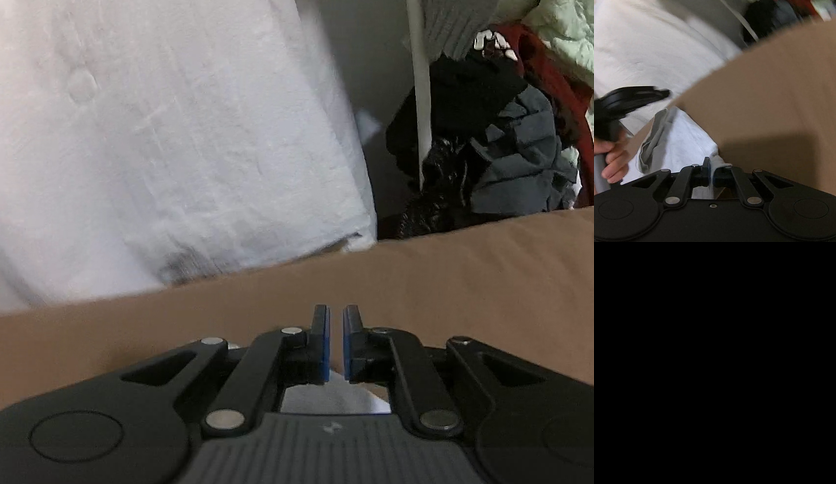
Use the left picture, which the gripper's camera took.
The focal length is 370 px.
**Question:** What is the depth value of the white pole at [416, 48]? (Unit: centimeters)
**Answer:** The depth is 39.5 cm.

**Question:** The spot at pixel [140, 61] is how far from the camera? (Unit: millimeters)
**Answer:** Maybe 297 mm.

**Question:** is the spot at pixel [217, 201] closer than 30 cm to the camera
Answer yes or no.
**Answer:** no

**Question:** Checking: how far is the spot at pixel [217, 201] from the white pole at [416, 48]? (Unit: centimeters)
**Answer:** Close to 30.5 cm.

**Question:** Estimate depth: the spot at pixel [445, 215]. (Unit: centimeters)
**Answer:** Its depth is about 54.5 cm.

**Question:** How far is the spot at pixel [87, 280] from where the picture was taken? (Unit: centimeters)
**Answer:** About 40.6 cm from the camera.

